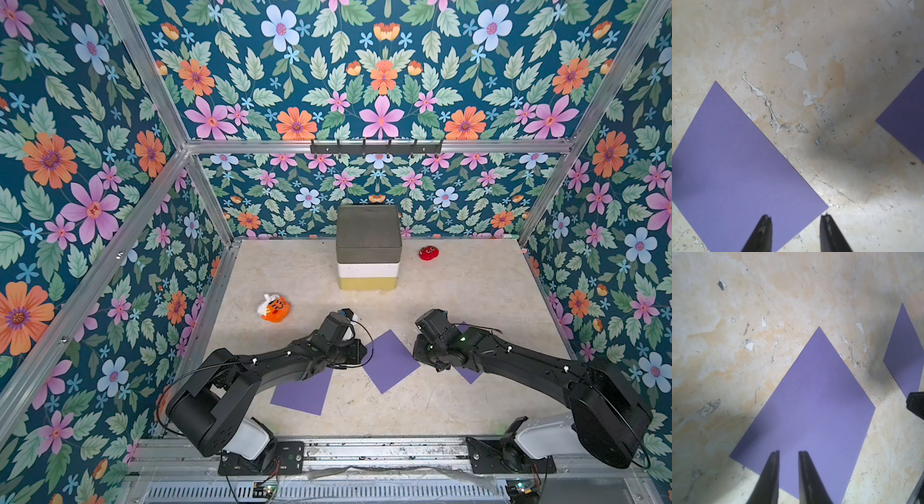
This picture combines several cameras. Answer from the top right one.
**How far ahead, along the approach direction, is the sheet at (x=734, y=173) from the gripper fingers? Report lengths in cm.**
6.4 cm ahead.

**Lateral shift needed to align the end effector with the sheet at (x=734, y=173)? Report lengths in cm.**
I'd say 5.7 cm left.

